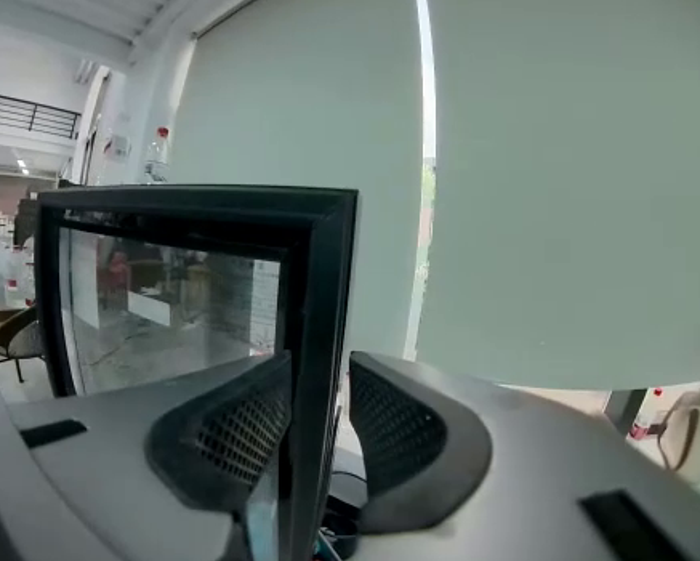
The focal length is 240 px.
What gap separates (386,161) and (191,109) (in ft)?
4.876

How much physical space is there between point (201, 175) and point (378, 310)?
1262mm

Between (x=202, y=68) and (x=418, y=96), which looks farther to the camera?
(x=202, y=68)

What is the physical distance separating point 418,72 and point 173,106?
5.762ft

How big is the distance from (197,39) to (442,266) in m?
2.417

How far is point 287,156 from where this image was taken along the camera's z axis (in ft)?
3.004

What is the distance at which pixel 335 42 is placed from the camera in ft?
2.423

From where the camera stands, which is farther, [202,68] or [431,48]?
[202,68]

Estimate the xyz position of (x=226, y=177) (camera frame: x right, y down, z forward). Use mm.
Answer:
(-645, -530, 1088)

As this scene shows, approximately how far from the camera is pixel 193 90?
1.169 m

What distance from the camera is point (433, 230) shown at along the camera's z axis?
732 millimetres

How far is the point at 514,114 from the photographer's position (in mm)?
566

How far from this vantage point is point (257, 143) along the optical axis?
976 mm

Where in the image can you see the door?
(189, 284)

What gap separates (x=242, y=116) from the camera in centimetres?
99.7

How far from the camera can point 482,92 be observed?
0.586 m

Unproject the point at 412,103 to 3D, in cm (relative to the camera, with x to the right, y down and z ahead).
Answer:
(22.9, -58.9, 68.3)

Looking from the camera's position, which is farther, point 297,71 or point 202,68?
point 202,68
